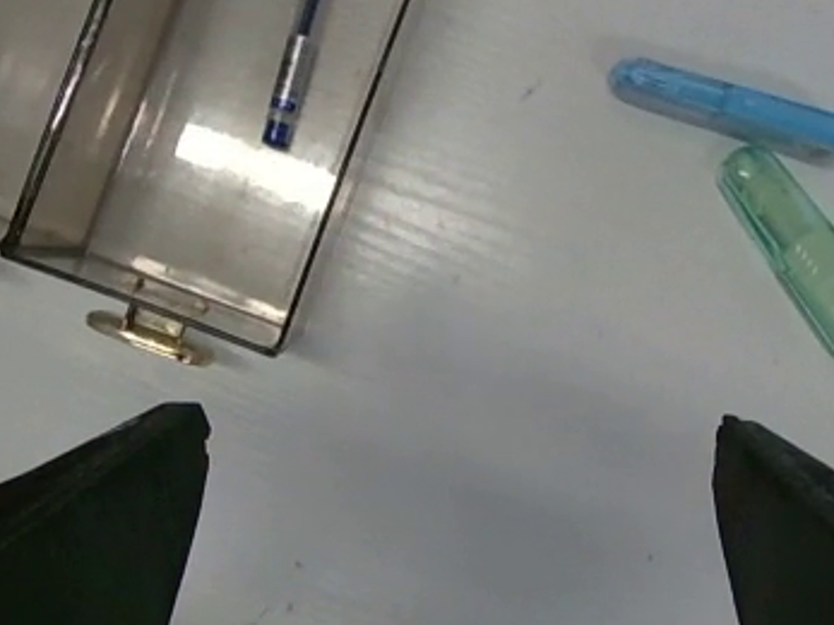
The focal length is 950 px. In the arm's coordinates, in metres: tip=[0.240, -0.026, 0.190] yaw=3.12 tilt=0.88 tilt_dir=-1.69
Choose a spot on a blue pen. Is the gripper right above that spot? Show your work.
Blue pen: at (746, 114)
Where the gripper would land: (417, 370)
Error right in the picture ≈ 0.107 m
Error up in the picture ≈ 0.086 m
Picture right, in the arm's axes = (cos(yaw), sin(yaw)) = (cos(3.12), sin(3.12)) = (-1.000, 0.022)
Picture up, in the arm's axes = (-sin(yaw), cos(yaw)) = (-0.022, -1.000)
Move = error right * picture right + error up * picture up = 0.107 * (-1.000, 0.022) + 0.086 * (-0.022, -1.000) = (-0.109, -0.084) m
Goal = tip + move = (0.240, -0.026) + (-0.109, -0.084) = (0.131, -0.110) m
Distance to move = sqrt((-0.109)^2 + (-0.084)^2) = 0.138 m
Lined up (within 0.02 m)? 0.138 >= 0.02, so no
